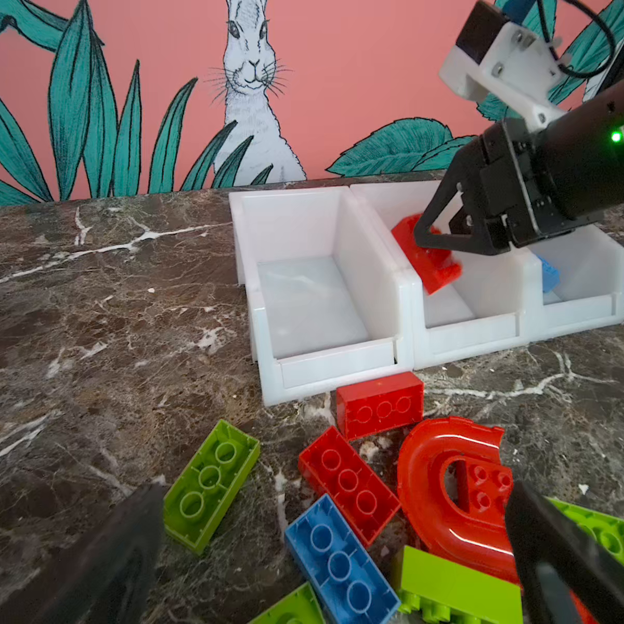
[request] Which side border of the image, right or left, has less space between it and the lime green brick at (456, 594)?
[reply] Right.
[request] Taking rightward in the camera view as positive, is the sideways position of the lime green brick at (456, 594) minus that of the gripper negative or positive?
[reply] Positive.
